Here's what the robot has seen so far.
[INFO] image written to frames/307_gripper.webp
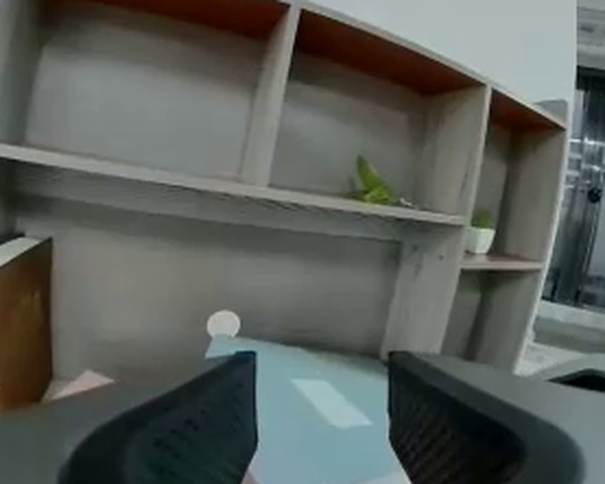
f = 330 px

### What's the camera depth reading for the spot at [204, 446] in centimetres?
7.2

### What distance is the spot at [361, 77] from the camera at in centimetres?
47.9

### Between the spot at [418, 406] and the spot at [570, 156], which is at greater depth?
spot at [570, 156]

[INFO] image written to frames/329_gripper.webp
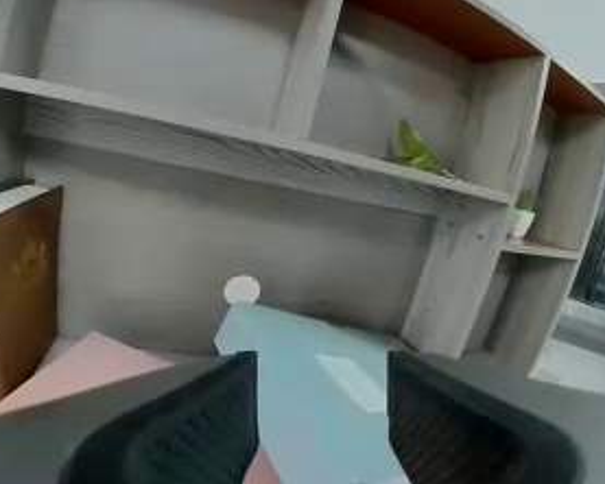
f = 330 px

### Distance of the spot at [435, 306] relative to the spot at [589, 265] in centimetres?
330.3

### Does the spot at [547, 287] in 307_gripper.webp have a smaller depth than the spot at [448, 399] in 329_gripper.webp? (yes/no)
no

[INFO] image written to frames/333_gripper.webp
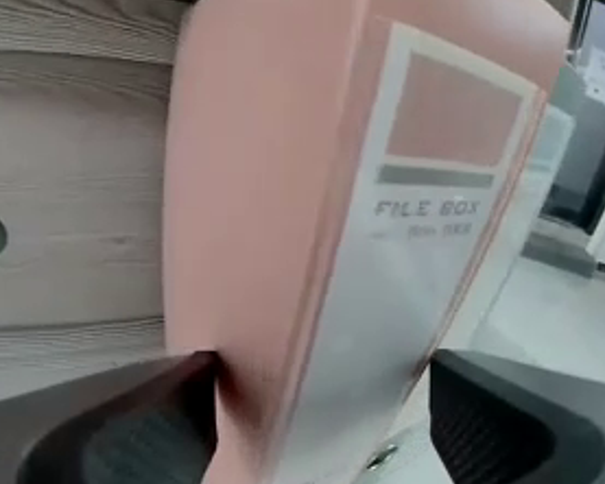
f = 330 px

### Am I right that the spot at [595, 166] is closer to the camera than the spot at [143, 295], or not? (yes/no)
no

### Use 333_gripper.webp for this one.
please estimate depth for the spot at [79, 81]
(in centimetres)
21.5

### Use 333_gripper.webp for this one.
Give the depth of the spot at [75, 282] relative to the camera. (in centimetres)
30.3

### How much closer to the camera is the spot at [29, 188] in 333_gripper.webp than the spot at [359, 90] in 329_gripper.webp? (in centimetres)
17.9

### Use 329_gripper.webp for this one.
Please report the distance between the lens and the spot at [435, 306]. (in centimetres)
50.9

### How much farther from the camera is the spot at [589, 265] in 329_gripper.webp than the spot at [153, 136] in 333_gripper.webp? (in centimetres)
232.6

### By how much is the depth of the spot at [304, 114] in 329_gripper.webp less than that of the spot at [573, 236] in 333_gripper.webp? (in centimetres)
241.3

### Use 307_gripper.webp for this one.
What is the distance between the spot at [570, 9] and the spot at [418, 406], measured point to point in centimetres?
98.5

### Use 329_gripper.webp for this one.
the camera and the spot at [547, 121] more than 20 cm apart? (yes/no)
yes

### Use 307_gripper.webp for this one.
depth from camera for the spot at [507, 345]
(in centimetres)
61.1

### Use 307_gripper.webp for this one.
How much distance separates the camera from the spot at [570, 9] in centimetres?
54.1

